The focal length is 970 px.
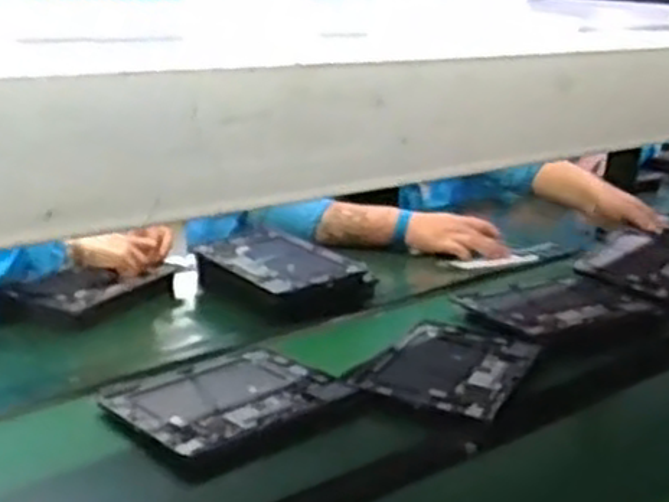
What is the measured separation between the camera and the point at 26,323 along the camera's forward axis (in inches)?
50.56

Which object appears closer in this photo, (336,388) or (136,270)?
(336,388)

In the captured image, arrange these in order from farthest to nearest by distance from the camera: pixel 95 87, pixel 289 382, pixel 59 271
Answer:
pixel 59 271 > pixel 289 382 > pixel 95 87

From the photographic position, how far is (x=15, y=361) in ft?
3.92

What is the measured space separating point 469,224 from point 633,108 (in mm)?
1246

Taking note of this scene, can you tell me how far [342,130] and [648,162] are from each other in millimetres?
2213

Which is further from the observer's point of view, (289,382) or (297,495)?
(289,382)

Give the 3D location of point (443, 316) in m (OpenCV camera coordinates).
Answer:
(0.149, 0.092, 1.389)

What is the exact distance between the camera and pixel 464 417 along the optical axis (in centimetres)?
109.7

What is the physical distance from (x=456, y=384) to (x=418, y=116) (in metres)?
0.83

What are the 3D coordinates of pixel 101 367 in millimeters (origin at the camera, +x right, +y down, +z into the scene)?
(-296, 147, 1204)

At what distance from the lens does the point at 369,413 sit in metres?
1.08

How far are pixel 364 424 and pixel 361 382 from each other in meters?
0.11

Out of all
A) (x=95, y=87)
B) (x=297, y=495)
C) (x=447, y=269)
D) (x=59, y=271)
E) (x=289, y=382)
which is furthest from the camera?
(x=447, y=269)

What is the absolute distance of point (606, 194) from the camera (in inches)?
68.45

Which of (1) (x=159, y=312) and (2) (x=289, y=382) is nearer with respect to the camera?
(2) (x=289, y=382)

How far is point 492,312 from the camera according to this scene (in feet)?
4.61

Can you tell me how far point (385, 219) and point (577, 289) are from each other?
37.5 cm

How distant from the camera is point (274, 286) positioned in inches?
53.78

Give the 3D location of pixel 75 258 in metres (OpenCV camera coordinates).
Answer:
(-0.368, 0.011, 1.340)

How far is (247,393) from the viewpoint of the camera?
43.18 inches

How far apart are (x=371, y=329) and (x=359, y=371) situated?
0.13 metres

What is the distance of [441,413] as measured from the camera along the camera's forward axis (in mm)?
1105
